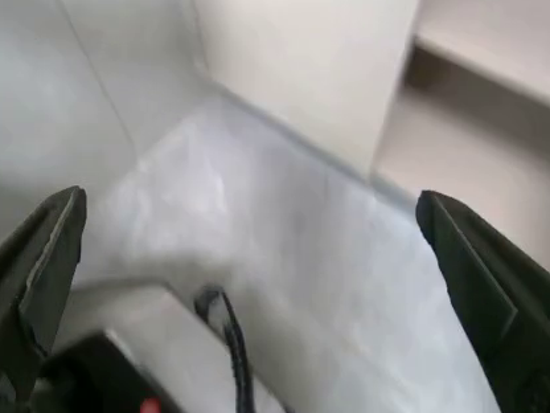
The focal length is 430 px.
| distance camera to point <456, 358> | 72.2 cm |
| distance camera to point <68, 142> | 72.8 cm |
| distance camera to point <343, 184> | 87.8 cm |
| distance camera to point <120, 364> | 57.5 cm |
